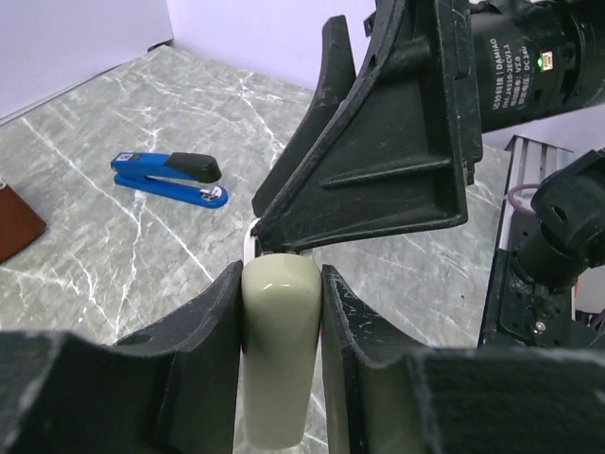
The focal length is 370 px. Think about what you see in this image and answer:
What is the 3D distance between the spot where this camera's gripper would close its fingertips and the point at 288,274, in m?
0.03

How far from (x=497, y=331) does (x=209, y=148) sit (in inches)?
17.39

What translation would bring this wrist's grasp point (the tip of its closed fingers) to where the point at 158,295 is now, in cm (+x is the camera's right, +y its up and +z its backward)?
(-14.2, -5.1, -23.3)

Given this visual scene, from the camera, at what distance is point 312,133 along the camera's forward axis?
0.687 ft

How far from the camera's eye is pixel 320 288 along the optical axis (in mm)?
124

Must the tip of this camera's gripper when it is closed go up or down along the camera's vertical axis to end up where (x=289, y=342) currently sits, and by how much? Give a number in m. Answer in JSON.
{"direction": "down", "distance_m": 0.021}

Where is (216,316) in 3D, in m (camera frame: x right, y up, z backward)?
(-0.021, -0.022, -0.093)

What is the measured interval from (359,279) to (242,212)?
168 mm

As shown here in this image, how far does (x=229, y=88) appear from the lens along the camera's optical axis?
665 mm

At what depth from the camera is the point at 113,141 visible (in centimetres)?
54.4

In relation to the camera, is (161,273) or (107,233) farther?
(107,233)

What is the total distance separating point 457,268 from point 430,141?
12.99 inches

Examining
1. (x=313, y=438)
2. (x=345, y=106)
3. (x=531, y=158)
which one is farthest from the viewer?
(x=531, y=158)

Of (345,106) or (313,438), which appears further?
(313,438)

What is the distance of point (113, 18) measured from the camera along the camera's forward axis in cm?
66.8

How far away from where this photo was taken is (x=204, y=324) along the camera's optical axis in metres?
0.09

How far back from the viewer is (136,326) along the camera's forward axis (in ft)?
1.18

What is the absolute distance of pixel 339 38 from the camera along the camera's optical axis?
20.6cm

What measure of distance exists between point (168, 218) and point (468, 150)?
383mm

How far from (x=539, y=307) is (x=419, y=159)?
341 millimetres

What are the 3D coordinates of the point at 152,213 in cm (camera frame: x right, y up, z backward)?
(-18.4, 2.0, -45.6)

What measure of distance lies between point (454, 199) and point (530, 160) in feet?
1.77

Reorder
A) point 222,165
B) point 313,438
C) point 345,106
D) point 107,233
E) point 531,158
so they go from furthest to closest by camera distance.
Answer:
point 531,158 > point 222,165 > point 107,233 > point 313,438 > point 345,106

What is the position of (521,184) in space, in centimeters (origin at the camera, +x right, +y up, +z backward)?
(30.3, 6.1, -50.5)

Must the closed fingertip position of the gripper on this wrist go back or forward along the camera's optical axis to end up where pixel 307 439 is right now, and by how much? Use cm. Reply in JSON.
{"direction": "forward", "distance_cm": 15.5}

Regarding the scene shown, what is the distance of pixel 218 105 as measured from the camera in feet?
2.06

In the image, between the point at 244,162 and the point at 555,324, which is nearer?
the point at 555,324
